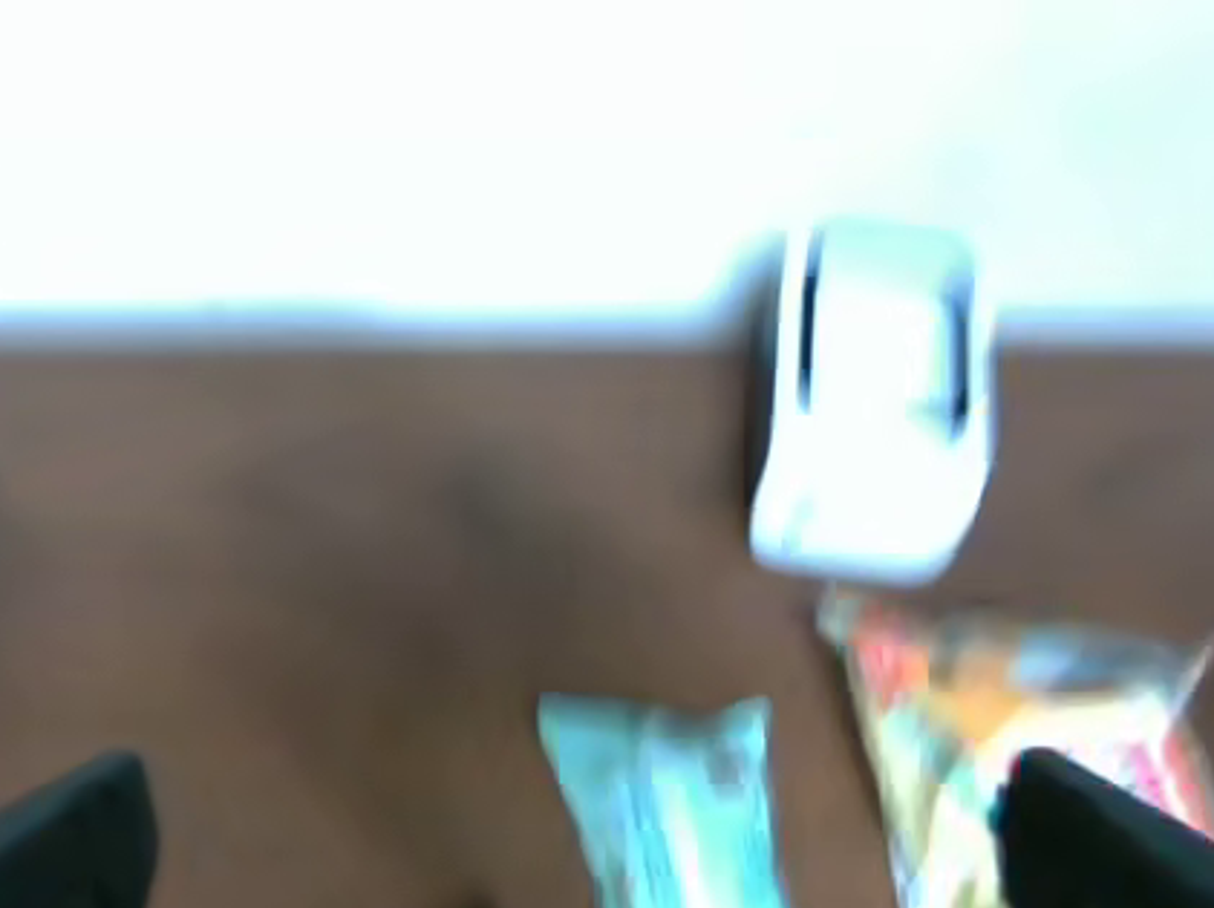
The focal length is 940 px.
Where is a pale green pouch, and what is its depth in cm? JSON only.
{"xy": [664, 773], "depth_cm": 31.5}
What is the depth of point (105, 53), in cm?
35.0
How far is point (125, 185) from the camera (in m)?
0.39
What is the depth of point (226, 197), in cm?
40.3
